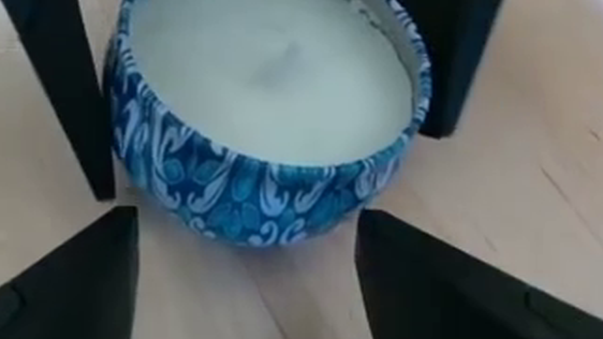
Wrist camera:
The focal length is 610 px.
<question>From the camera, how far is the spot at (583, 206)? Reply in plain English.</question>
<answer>About 6.4 in from the camera.</answer>
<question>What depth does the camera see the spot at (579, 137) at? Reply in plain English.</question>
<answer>It's roughly 7.0 in from the lens.</answer>
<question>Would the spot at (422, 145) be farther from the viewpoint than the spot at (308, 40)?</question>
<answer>Yes</answer>
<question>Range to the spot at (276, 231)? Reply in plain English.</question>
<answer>Around 4.1 in.</answer>
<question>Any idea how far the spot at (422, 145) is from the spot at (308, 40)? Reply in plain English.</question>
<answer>The distance is about 2.1 in.</answer>
